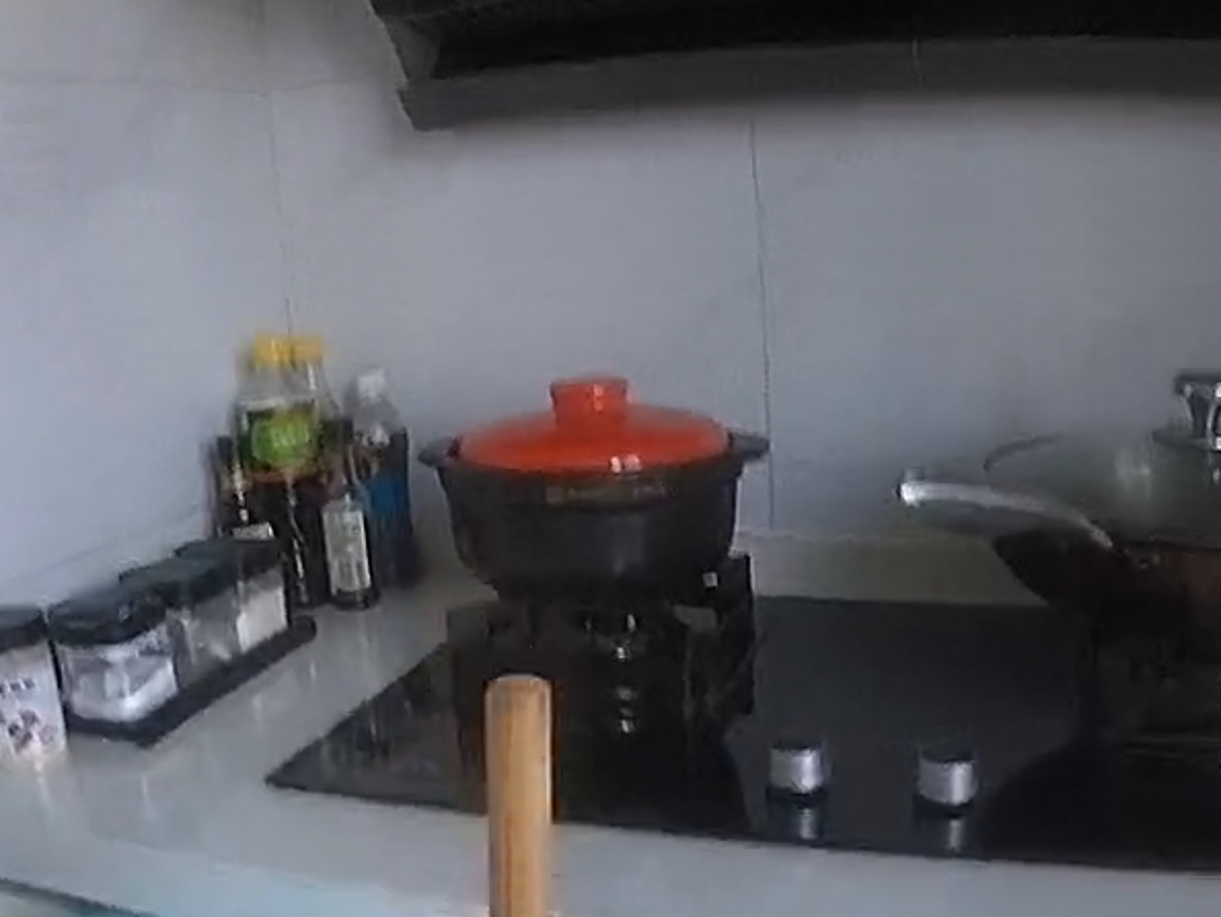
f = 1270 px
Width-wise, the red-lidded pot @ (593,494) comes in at 20 cm.
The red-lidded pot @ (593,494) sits 80 cm from the camera.
